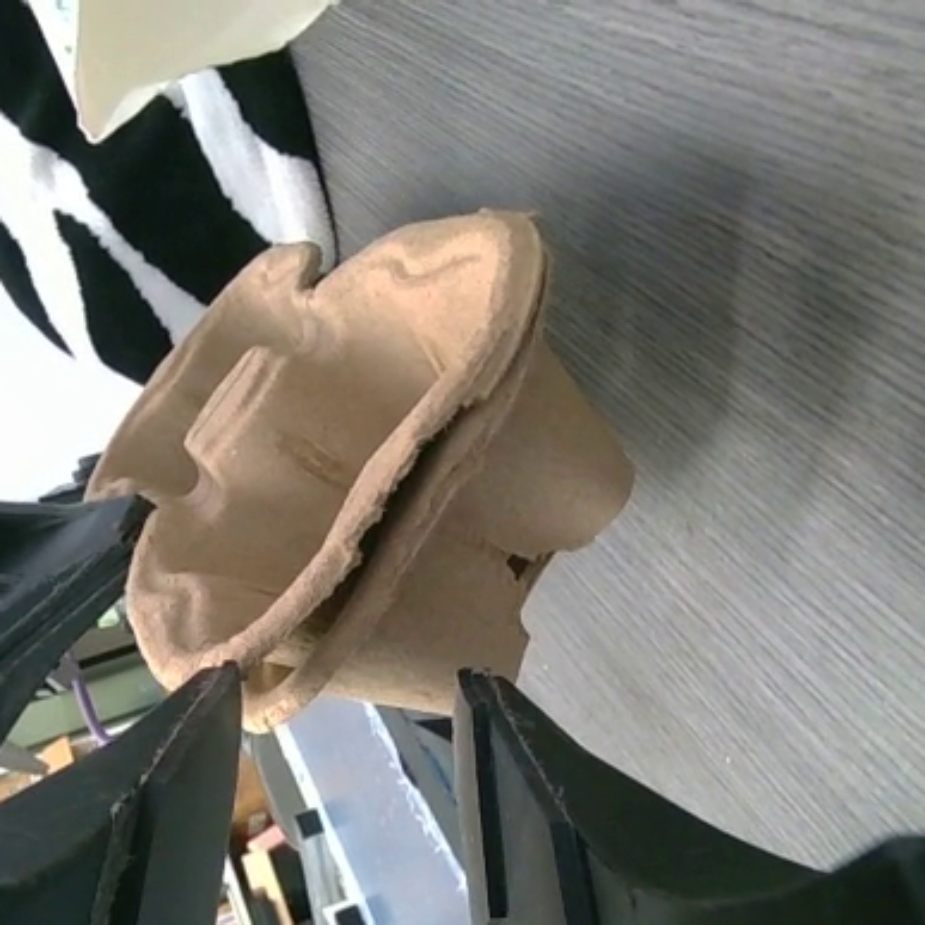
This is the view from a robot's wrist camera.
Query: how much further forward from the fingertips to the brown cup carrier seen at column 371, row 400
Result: Something like 7cm.
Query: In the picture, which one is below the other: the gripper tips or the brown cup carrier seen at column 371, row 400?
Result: In the picture, the gripper tips are below the brown cup carrier seen at column 371, row 400.
